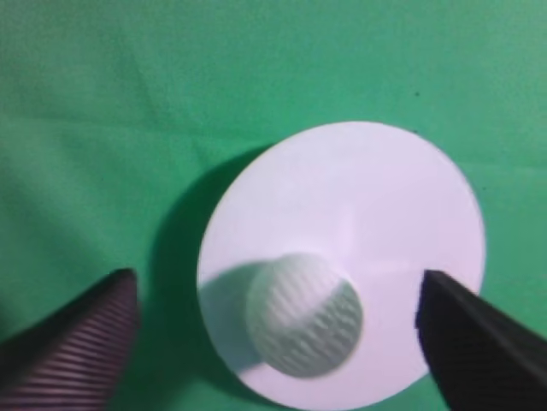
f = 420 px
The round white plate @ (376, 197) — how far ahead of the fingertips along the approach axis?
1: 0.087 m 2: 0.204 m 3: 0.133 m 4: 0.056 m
4
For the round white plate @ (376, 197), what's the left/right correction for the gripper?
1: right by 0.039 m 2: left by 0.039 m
1
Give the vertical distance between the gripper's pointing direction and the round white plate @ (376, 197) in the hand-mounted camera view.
Up by 0.010 m.
